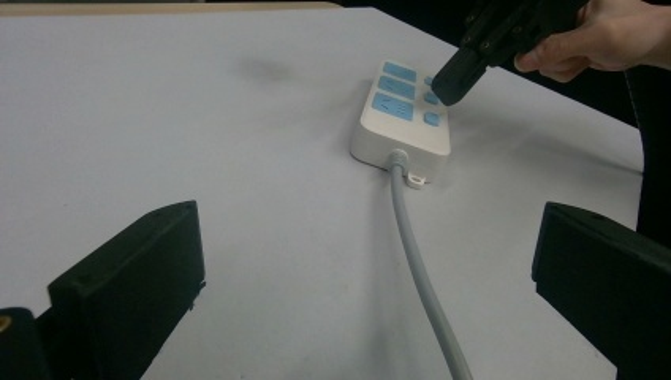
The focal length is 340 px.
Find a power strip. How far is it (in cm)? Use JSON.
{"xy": [404, 114], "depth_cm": 27.7}
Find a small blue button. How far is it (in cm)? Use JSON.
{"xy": [432, 119], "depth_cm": 28.4}
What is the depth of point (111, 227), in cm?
17.3
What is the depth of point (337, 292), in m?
0.18
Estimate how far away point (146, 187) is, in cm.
19.8
